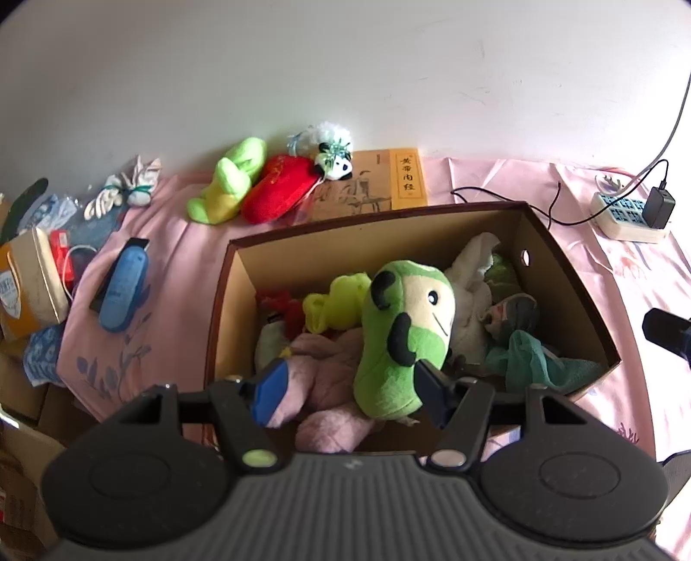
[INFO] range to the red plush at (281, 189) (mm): 472
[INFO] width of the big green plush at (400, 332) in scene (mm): 62
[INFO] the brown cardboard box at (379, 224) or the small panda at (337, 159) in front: brown cardboard box
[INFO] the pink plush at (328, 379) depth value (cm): 23.2
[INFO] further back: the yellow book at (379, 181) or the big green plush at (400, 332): yellow book
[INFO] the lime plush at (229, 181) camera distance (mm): 447
